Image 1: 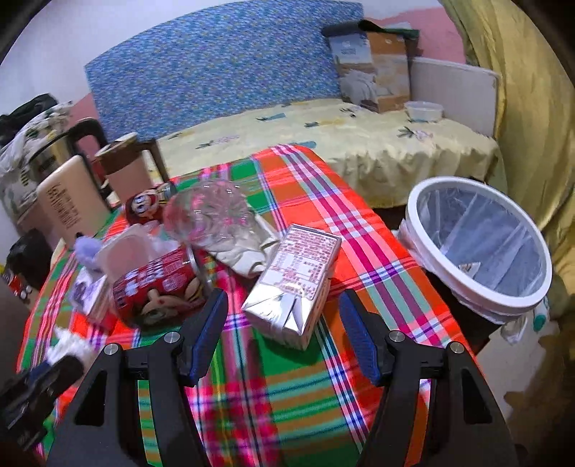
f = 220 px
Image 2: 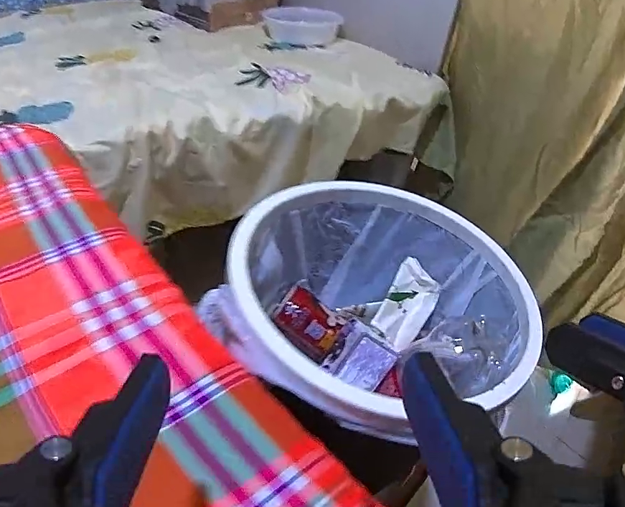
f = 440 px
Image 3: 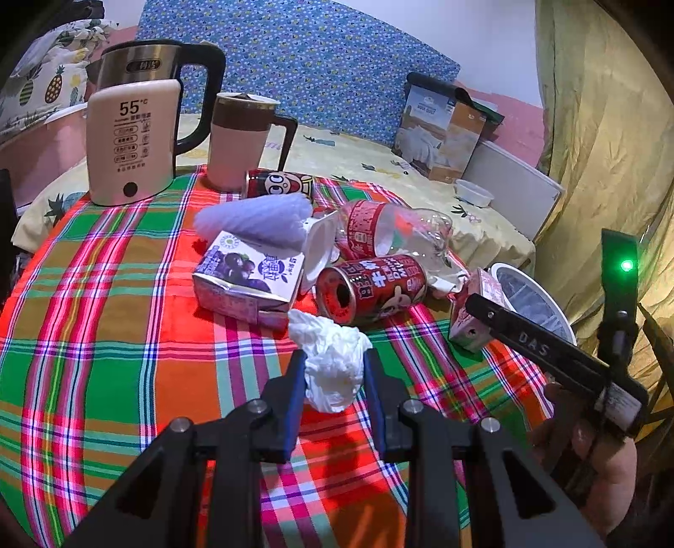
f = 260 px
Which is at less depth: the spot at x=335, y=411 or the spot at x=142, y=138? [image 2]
the spot at x=335, y=411
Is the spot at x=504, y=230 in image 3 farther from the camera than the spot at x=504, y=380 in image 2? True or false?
true
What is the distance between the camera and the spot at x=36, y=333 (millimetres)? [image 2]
208 mm
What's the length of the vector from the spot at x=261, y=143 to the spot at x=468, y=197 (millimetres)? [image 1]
677 mm
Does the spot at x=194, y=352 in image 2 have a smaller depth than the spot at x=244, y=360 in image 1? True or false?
false
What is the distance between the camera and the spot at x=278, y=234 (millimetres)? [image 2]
368 mm
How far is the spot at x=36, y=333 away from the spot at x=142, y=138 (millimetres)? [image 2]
419 mm
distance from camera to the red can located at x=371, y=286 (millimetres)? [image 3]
180 mm
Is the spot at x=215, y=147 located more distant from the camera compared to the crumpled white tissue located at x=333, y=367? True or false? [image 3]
true
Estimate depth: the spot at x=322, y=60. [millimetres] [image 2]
999 mm
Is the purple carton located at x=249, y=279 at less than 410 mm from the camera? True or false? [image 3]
true
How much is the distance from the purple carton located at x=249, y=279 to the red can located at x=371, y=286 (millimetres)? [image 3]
83 mm
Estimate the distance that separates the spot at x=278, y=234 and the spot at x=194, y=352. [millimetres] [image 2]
160 mm
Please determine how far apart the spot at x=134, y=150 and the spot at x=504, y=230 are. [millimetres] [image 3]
1256 mm
